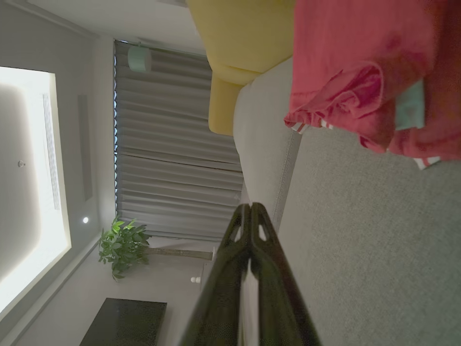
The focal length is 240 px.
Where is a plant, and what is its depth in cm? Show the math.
Pixel: (123, 241)
Edges: (120, 277), (126, 224)
Apparent size = sqrt((126 - 120)^2 + (277 - 224)^2) = 53 px
True size ≈ 73.5 cm
Distance from the camera = focal length * true size / apparent size = 240 * 73.5 / 53 = 332.8 cm
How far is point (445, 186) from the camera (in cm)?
12.7
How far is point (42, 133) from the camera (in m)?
2.62
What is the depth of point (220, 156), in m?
3.75
